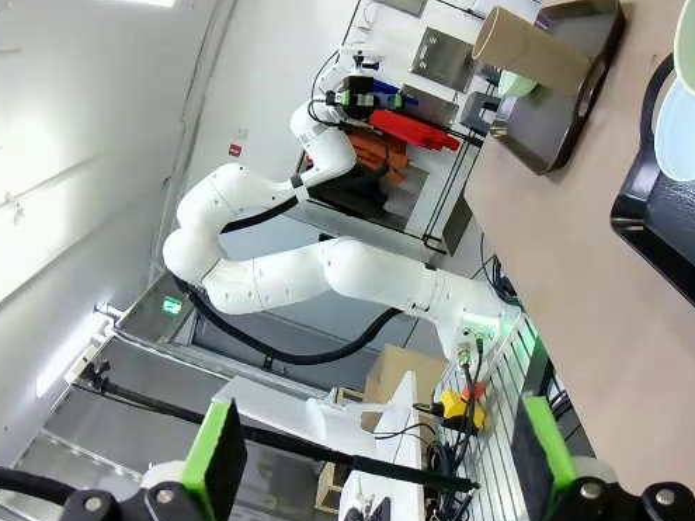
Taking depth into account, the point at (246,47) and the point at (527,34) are 385.4 cm apart.
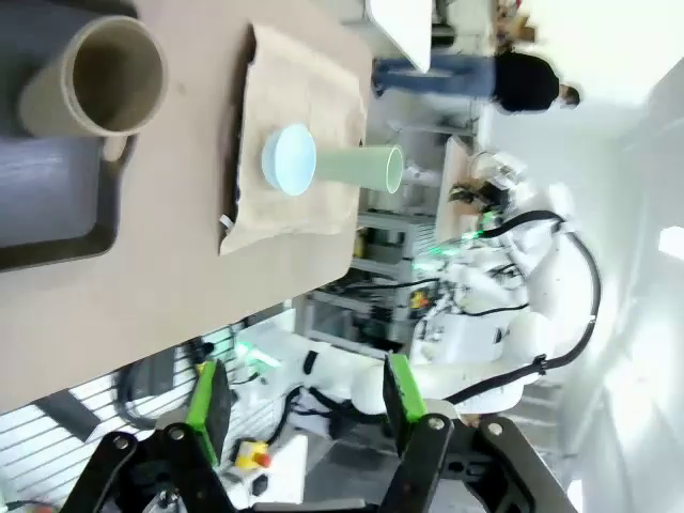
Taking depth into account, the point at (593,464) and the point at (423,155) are 377.6 cm apart.
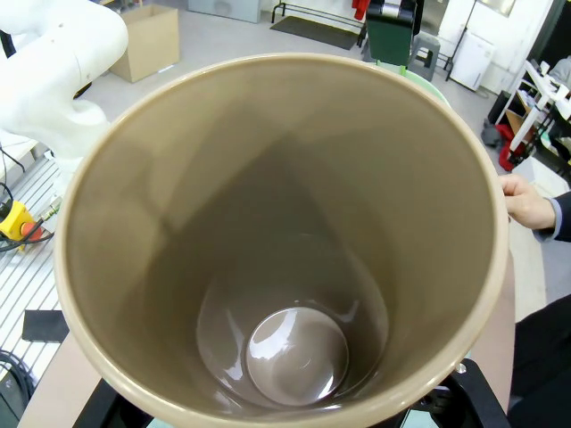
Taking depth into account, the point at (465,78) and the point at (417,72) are 55.1 cm apart.
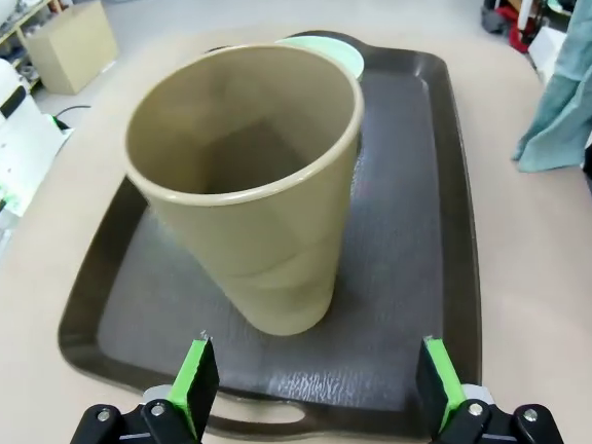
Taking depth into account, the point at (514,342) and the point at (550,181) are 17.0 cm apart.
